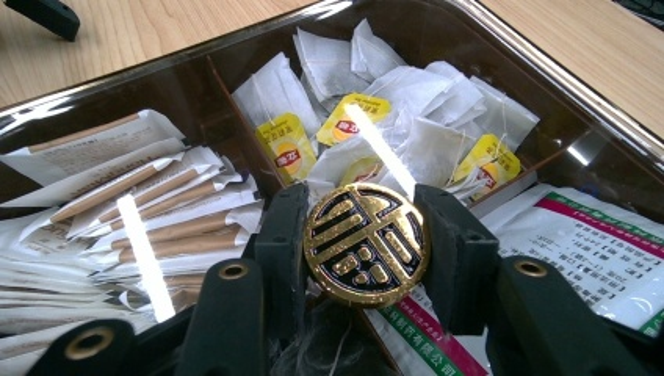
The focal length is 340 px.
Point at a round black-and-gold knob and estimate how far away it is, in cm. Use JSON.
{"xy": [365, 243], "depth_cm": 8.9}
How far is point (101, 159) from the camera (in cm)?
15.0
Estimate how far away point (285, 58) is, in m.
0.170
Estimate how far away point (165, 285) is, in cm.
11.2
